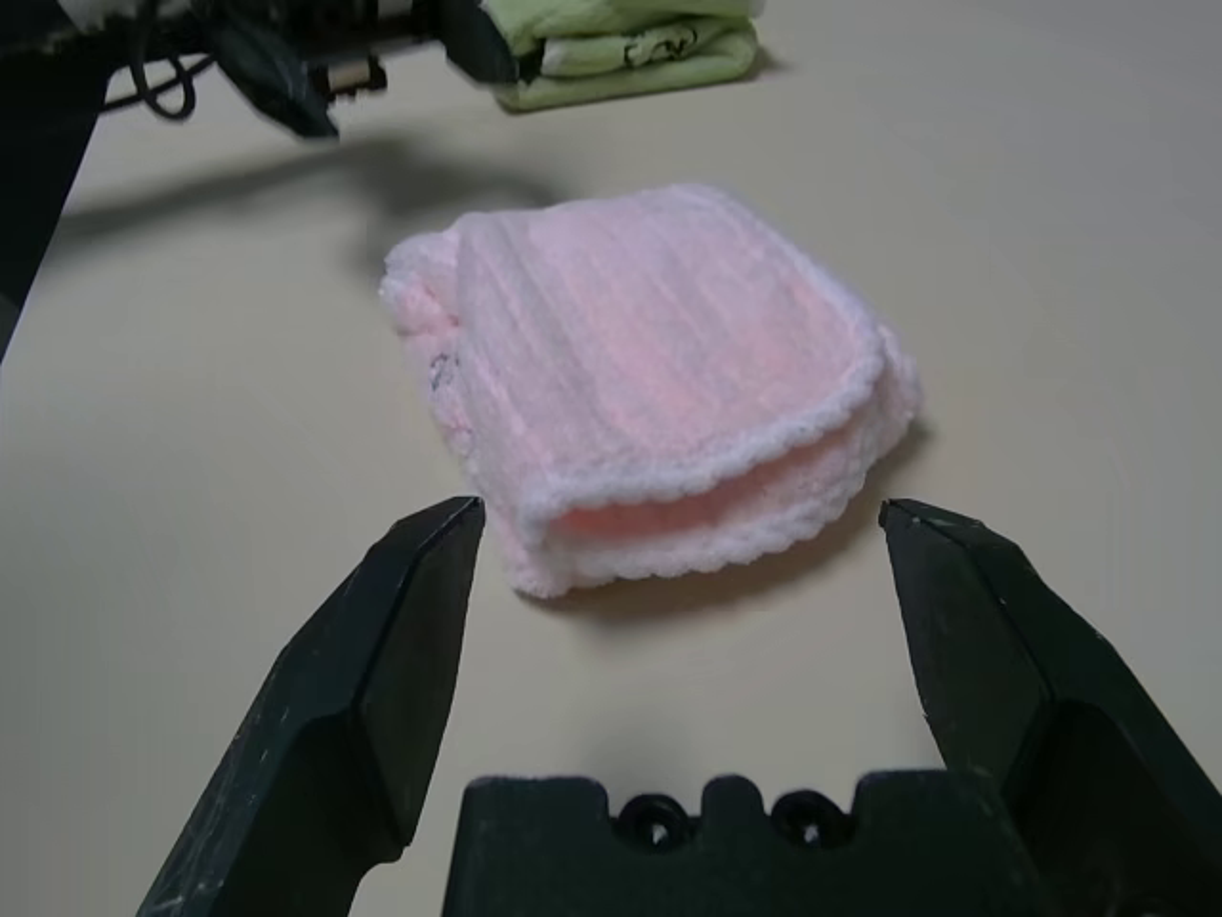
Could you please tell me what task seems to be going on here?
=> Folding cloths, it seems.
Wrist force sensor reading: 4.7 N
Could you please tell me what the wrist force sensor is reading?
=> The wrist force sensor is reading 4.7 N.
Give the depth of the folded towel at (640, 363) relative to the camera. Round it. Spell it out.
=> Twenty-one centimetres
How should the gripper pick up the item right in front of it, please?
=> Please pinch all its layers together gently.
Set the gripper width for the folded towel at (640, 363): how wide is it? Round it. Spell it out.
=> Thirteen centimetres
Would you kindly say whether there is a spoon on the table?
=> No, there isn't.
